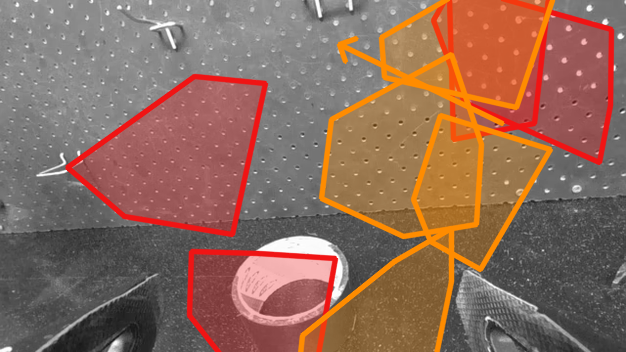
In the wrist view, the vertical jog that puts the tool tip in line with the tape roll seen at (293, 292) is 15.9 centimeters down.
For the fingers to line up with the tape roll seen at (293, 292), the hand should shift 1.9 centimeters left.
